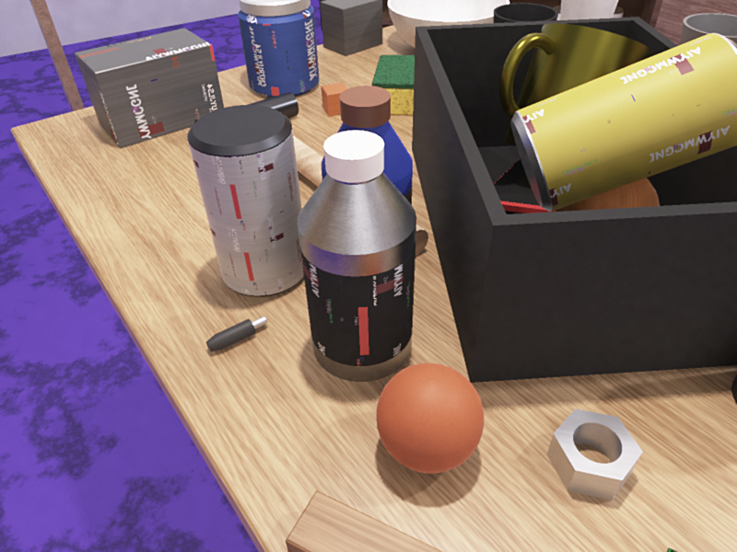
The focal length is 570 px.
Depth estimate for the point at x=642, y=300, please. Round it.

Looks like 32 centimeters.

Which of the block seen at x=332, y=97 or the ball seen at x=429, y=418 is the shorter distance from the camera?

The ball is in front.

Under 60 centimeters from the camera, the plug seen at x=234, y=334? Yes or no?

yes

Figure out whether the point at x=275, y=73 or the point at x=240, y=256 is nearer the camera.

The nearer one is the point at x=240, y=256.

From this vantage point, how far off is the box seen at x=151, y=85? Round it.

It's roughly 58 centimeters from the lens.

